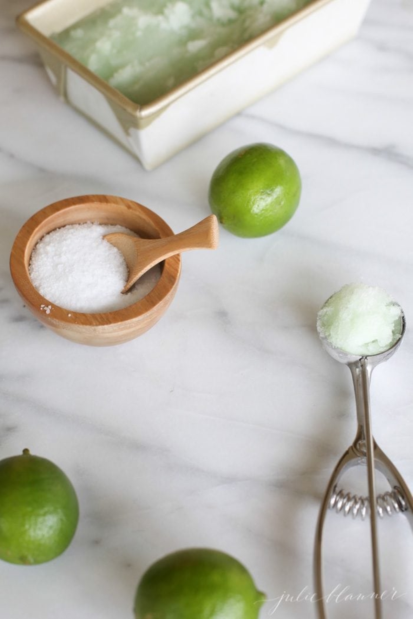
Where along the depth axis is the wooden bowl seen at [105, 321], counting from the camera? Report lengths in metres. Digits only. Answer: 0.547
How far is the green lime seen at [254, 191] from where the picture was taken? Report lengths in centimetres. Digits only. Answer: 60.4
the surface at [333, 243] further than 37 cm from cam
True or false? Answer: true
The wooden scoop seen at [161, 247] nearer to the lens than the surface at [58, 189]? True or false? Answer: true
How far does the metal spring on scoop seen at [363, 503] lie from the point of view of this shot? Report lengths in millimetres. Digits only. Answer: 543
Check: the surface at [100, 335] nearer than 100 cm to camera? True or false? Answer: true
